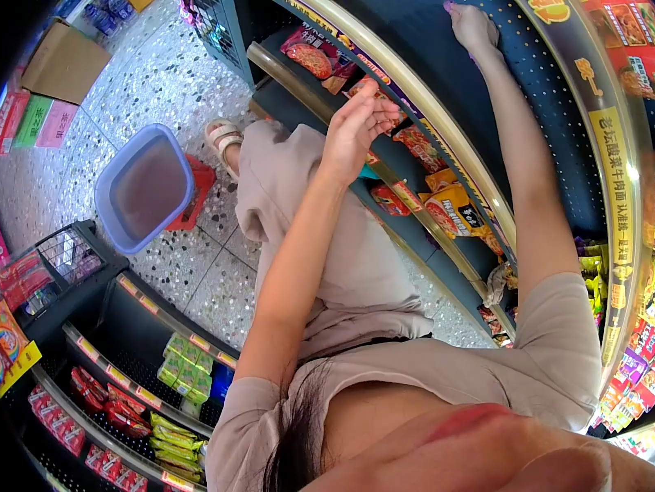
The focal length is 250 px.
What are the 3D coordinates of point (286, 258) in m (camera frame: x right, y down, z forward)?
(-0.056, 0.016, 0.337)

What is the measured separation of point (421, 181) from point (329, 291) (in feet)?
1.19

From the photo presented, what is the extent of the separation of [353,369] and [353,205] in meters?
0.24

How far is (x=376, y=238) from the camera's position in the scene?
1.406 feet

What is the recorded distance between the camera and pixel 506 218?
31.9 cm

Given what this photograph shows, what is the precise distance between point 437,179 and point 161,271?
1115 millimetres

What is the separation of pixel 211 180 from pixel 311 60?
0.62 meters

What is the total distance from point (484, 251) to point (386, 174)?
0.38 m

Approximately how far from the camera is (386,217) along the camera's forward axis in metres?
0.86

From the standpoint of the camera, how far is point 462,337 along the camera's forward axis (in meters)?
1.36

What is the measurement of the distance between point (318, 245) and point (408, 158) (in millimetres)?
362

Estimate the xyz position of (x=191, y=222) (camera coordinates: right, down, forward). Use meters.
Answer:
(-0.546, -0.094, 0.901)

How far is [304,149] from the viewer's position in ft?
1.16

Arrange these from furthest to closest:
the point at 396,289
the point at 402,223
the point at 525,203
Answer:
the point at 402,223
the point at 396,289
the point at 525,203

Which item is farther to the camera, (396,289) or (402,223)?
(402,223)

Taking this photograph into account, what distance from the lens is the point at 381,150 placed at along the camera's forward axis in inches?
21.91

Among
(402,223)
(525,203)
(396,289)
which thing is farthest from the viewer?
(402,223)

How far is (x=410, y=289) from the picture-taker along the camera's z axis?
49.0 cm

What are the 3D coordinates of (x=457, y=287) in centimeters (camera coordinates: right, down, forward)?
(59.0, 19.2, 103.4)

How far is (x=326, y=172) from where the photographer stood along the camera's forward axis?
0.30m

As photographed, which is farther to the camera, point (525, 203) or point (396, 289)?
point (396, 289)

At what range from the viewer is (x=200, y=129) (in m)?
0.83
